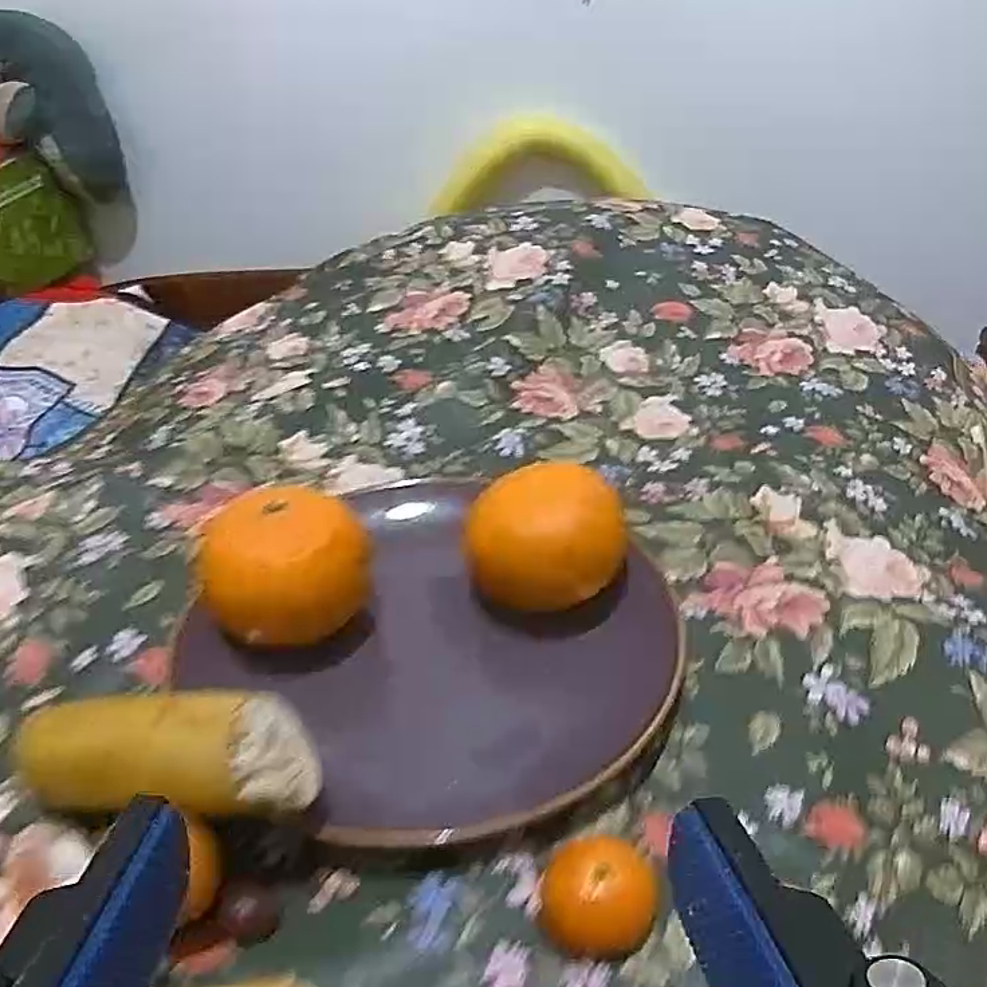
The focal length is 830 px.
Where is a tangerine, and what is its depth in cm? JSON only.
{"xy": [287, 557], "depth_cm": 29.9}
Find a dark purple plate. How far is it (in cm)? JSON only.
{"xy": [459, 720], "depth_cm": 29.6}
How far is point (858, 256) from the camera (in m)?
1.256
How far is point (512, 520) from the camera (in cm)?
30.6
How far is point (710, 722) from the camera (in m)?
0.283
